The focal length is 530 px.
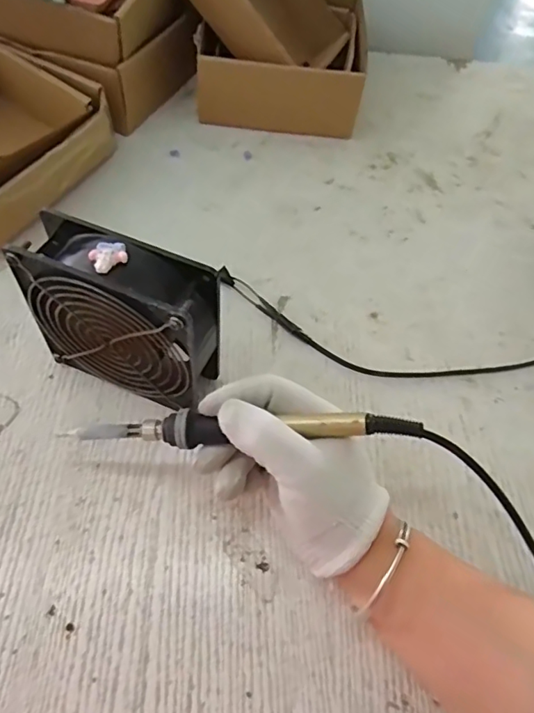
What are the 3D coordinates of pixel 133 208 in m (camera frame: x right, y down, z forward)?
(-0.128, -0.141, 0.501)

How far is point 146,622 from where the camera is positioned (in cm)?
30.7

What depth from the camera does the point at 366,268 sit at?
1.558 ft

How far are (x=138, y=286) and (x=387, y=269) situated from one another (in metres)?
0.25

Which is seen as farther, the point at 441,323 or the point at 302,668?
the point at 441,323

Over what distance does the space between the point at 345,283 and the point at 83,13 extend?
1.287 feet

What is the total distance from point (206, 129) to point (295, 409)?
39.2 cm

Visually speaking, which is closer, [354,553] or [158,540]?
[354,553]

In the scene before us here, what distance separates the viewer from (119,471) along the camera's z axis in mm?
356

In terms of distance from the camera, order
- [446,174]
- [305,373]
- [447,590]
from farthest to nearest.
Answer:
1. [446,174]
2. [305,373]
3. [447,590]

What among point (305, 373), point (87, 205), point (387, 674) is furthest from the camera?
point (87, 205)

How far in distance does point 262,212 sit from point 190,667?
0.38 meters

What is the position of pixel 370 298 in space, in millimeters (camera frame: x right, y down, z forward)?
(90, -50, 457)

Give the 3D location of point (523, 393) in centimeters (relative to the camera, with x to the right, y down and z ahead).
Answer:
(20.1, 2.9, 41.1)

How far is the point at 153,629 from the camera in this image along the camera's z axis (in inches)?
12.00

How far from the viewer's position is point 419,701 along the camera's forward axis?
0.971 ft

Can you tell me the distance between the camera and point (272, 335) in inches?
16.84

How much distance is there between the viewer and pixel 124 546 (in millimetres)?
329

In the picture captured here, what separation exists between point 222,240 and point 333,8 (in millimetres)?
350

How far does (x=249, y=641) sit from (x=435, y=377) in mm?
235

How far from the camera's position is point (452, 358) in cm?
42.7

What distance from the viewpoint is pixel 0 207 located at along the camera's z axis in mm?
417

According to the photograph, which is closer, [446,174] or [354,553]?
[354,553]
